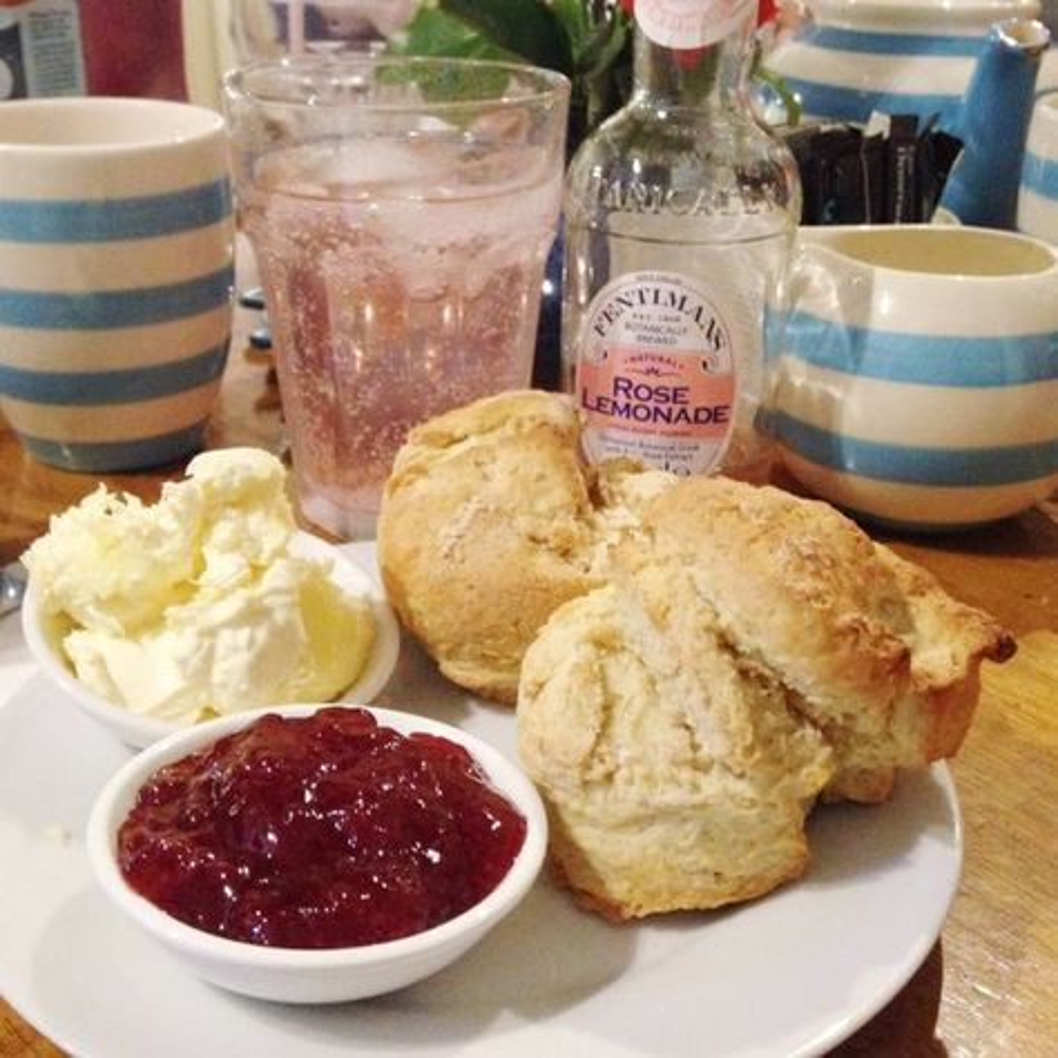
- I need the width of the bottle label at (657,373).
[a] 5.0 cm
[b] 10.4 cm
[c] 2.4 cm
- a
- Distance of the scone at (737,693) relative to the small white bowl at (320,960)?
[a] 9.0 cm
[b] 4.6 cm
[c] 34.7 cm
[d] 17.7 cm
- a
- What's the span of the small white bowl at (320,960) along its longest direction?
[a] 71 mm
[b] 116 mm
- a
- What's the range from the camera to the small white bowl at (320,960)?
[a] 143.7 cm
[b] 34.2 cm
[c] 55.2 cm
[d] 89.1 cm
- b
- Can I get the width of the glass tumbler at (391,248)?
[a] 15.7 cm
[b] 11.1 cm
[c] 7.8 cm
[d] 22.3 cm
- c
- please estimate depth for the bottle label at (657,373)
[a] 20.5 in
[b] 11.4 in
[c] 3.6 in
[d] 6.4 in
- a
